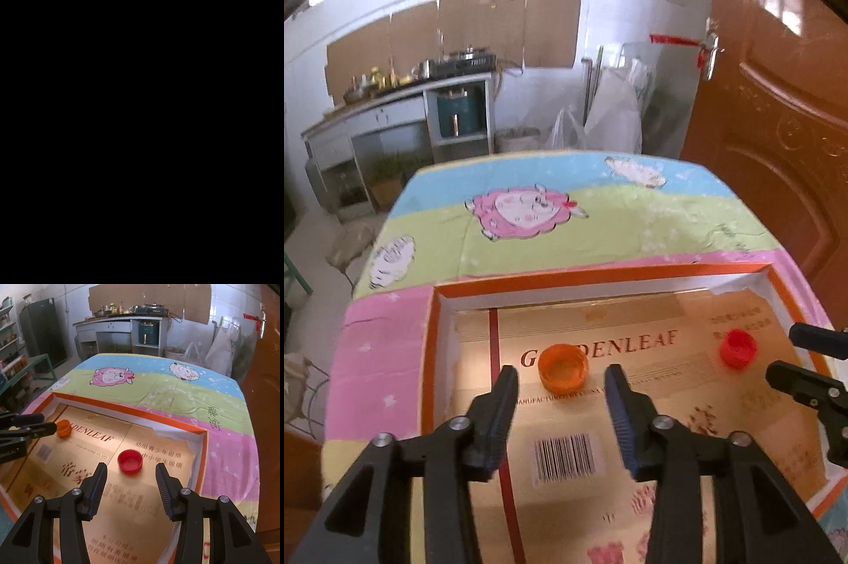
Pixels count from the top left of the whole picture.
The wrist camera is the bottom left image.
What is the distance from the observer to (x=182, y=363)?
0.388 meters

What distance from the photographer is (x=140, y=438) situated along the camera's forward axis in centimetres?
19.4

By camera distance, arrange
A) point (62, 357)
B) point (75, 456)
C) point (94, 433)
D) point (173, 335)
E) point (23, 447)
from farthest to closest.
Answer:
1. point (62, 357)
2. point (173, 335)
3. point (94, 433)
4. point (75, 456)
5. point (23, 447)

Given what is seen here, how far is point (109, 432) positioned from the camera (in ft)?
0.660

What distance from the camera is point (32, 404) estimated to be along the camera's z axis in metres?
0.266

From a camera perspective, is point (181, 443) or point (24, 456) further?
point (181, 443)

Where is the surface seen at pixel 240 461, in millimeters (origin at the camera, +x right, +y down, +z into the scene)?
(167, 59, 167)

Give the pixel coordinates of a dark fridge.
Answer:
(42, 329)

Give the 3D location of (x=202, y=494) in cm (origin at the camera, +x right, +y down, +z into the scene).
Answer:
(8.2, 8.9, 14.1)

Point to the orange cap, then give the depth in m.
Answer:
(64, 427), 0.203 m

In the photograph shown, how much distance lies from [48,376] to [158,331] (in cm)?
184.1

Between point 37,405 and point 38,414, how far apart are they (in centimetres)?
13.6

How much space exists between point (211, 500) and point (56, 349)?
2.897 meters

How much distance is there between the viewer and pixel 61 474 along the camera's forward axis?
0.152 m

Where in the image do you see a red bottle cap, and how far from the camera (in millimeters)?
[129, 462], 164 millimeters

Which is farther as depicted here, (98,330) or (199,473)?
(98,330)

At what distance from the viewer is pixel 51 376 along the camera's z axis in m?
1.745

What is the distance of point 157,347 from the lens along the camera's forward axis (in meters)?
1.354

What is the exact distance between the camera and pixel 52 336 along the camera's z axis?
1.670 metres

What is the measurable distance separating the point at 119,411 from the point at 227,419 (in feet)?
0.696
